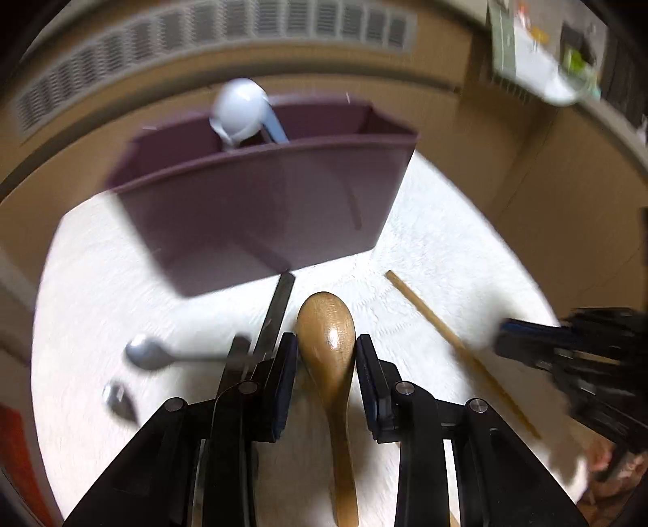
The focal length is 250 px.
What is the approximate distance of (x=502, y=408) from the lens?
0.140m

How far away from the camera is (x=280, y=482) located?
10.9cm

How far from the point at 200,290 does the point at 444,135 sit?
516 millimetres

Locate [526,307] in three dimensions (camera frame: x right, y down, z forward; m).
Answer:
(0.212, 0.035, 0.197)

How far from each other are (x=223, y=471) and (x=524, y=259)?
3.163 feet

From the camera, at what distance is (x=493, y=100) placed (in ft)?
1.175

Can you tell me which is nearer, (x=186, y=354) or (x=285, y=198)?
(x=285, y=198)

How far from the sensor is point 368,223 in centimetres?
17.6

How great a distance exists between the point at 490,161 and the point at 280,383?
0.753 m

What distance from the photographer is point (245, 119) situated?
12.7cm

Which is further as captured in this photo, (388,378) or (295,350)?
(295,350)

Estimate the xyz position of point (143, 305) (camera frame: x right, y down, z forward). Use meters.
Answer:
(-0.146, 0.026, 0.162)

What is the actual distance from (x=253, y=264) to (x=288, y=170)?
75 mm

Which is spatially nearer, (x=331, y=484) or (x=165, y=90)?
(x=331, y=484)

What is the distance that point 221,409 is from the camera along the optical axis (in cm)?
6.4

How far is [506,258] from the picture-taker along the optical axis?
9.16 inches

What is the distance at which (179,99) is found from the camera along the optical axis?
0.684 feet

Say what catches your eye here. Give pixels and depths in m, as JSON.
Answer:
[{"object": "wooden spoon", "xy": [329, 345], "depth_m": 0.112}, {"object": "maroon bin", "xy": [259, 203], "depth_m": 0.124}]
